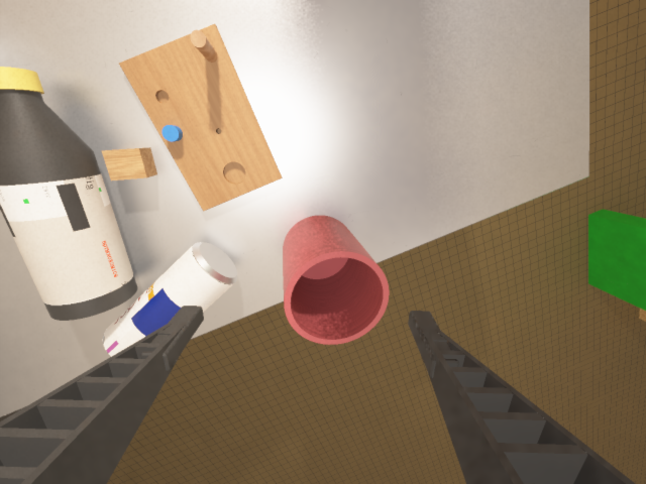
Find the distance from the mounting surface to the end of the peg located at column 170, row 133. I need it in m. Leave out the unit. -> 0.011
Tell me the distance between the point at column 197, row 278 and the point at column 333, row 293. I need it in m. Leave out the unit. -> 0.131
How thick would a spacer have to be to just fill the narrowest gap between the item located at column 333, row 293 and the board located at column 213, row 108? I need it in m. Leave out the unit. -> 0.048
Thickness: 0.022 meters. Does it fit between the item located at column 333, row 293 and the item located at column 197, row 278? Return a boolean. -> true
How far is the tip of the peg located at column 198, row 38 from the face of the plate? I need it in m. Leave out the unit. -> 0.042
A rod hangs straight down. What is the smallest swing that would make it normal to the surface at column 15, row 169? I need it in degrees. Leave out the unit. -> 7
